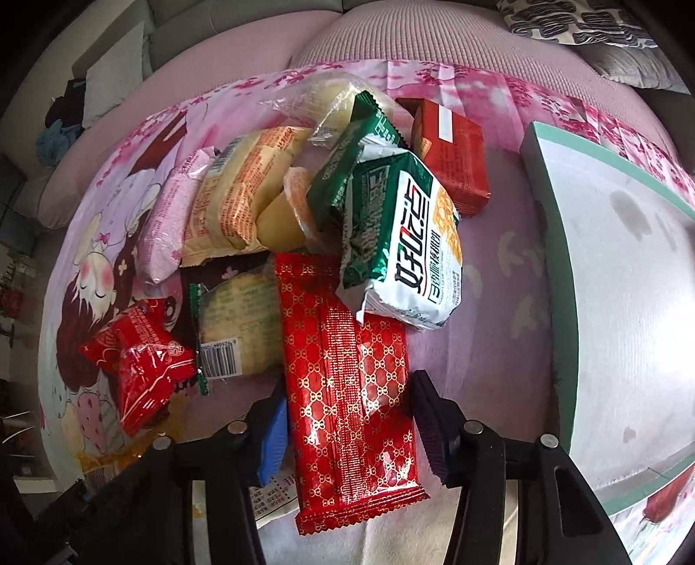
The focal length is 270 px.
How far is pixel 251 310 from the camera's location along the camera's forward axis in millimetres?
112

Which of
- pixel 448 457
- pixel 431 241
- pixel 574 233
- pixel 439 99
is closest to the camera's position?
pixel 448 457

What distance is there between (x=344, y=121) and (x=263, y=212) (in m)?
0.068

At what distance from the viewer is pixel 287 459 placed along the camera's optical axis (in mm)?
99

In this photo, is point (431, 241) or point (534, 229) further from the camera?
point (534, 229)

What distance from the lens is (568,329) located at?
91 mm

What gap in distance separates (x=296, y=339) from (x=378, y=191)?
0.203 feet

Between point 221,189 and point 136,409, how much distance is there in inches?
4.77

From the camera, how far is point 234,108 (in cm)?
19.5

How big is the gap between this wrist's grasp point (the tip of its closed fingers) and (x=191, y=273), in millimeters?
122

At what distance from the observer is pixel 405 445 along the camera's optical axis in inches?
3.97

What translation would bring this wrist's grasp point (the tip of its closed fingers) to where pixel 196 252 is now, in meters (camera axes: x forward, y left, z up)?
(0.005, 0.091, 0.068)

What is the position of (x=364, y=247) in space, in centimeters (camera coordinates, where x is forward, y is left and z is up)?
(8.3, -0.4, 1.8)

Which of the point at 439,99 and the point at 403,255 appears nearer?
the point at 403,255

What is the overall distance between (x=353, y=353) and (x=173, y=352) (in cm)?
9.2

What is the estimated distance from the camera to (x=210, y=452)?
0.062m

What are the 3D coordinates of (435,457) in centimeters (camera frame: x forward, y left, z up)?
(7.5, -2.7, -5.0)

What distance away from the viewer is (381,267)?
7.4 centimetres

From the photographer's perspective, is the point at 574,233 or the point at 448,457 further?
the point at 574,233

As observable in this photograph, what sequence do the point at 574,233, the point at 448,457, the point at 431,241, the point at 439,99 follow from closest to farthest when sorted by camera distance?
the point at 448,457 < the point at 431,241 < the point at 574,233 < the point at 439,99

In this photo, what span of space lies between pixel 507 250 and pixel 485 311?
3.8 centimetres

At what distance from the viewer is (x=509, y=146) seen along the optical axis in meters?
0.141

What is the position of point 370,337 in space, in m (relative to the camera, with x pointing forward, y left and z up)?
(0.108, -0.007, -0.013)

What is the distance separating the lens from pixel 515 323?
0.114 meters

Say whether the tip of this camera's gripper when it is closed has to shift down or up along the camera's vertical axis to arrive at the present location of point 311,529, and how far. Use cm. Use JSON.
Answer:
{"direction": "down", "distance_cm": 5.2}

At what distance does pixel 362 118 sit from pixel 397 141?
0.023 m

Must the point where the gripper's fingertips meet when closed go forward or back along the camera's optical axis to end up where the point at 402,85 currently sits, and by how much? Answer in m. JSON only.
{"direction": "forward", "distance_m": 0.044}
